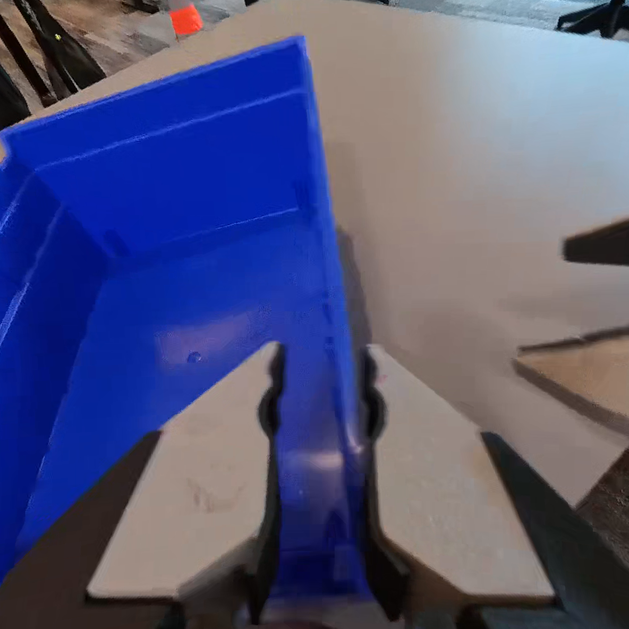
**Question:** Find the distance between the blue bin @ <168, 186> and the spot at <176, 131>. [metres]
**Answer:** 0.040 m

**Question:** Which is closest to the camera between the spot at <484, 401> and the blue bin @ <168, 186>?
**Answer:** the spot at <484, 401>

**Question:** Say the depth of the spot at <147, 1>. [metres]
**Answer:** 4.138 m

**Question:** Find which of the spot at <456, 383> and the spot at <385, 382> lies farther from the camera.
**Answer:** the spot at <456, 383>

